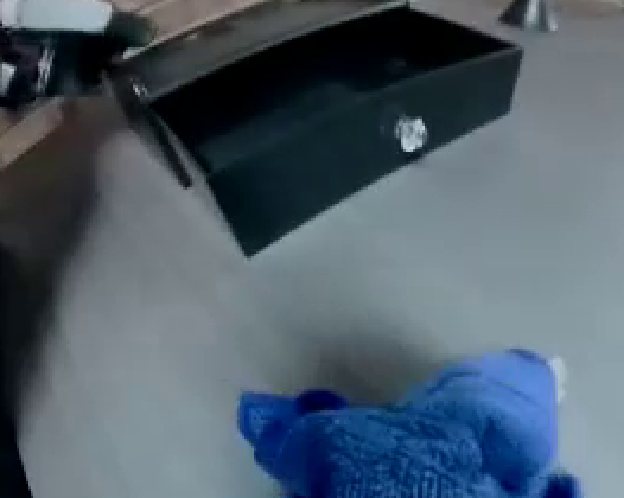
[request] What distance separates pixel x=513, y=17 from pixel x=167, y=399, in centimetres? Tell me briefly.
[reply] The Euclidean distance from pixel x=513, y=17 to pixel x=167, y=399 measures 62.6 cm.
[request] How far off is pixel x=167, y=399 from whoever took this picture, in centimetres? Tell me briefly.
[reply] Pixel x=167, y=399 lies at roughly 17.0 cm from the camera.
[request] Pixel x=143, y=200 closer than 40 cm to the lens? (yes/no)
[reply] Yes.
